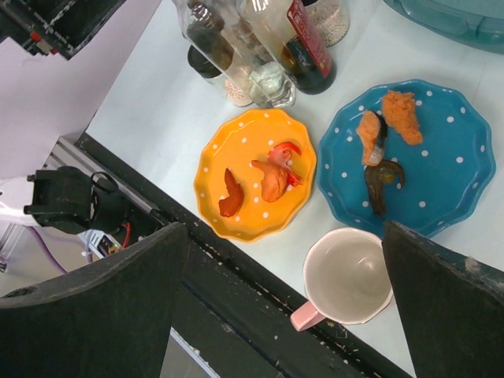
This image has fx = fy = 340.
- Suppose the image is mirrored top-to-bottom; is the jar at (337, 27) then positioned higher in it than the mug?
a: yes
b: no
- b
- If this image were rotated 180 degrees, which side of the jar would the gripper be on, left or right?
a: left
b: right
- b
- In the camera's view, would moving the gripper a little to the left bring it sideways nearer to the mug?
a: yes
b: no
- b
- Reading the picture downward from its upper edge, which comes last, the mug or the jar?
a: the mug
b: the jar
- a
- Relative to the jar, is steering to the left a move away from or toward it?
a: away from
b: toward
- a
- Suppose a camera move to centre the mug is too small. Which side of centre will the mug still be on, left or right?
a: left
b: right
- b
